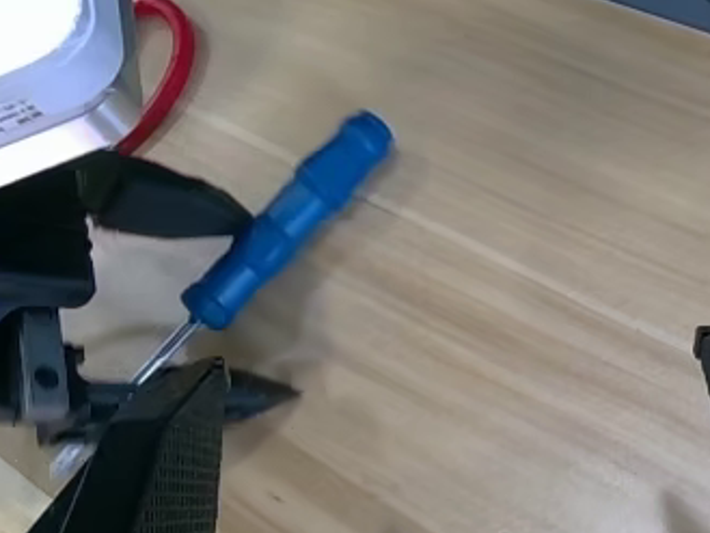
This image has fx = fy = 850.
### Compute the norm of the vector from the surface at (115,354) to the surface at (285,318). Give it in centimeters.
Roughly 7.3cm in a straight line.

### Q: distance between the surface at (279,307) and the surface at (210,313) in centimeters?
Approximately 2.5cm.

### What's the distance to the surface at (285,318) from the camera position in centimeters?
30.7cm from the camera.

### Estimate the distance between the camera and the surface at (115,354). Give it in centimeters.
That's 33.2cm.

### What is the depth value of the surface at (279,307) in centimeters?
I'd estimate 30.9cm.

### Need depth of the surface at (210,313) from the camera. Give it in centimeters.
That's 29.8cm.

